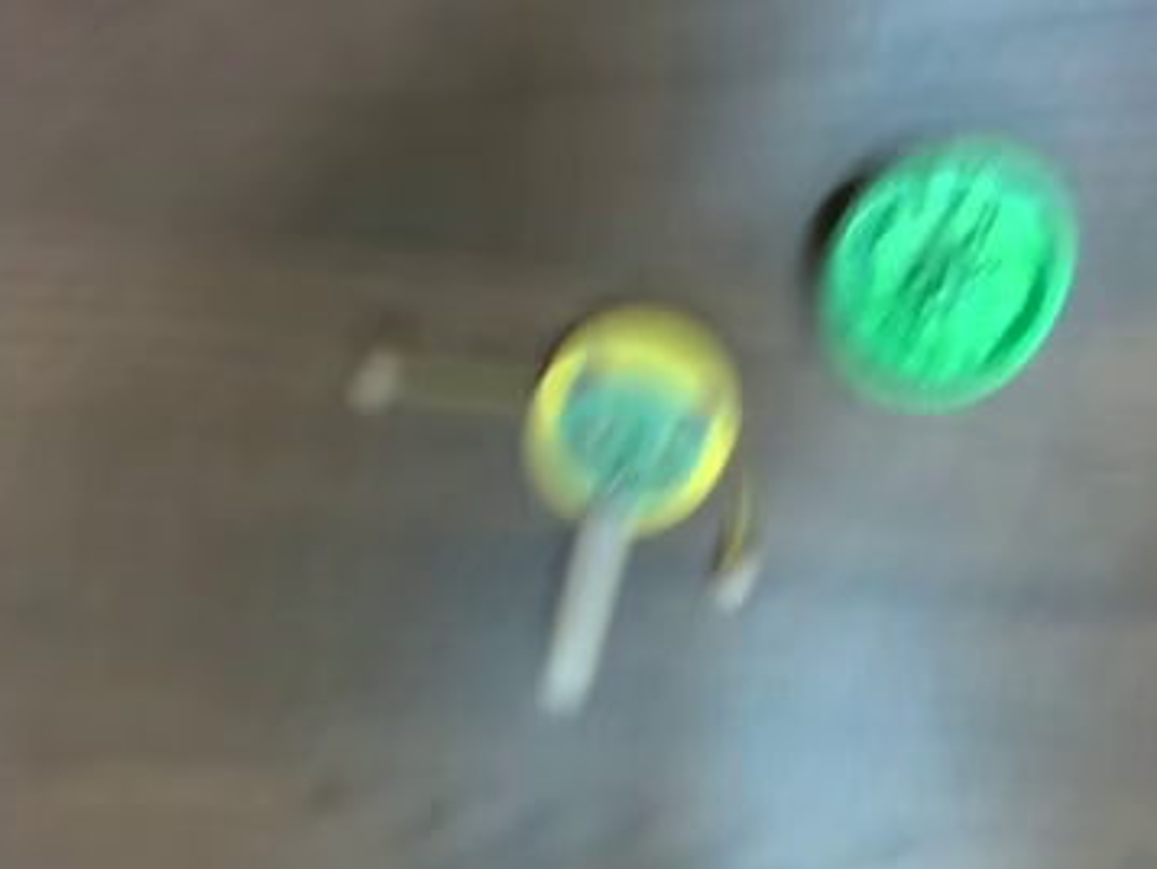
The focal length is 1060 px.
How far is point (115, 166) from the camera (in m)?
0.252
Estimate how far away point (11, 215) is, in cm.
25.9
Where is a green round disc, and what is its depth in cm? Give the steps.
Pixel: (951, 244)
Endpoints: (882, 171), (1015, 371)
Span in the image = √((1015 − 882)² + (371 − 171)²) = 240 px
Real span ≈ 5.3 cm
Depth = focal length × real span ÷ span in the image = 1060 × 5.3 ÷ 240 = 23.4 cm
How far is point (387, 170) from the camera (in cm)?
24.7
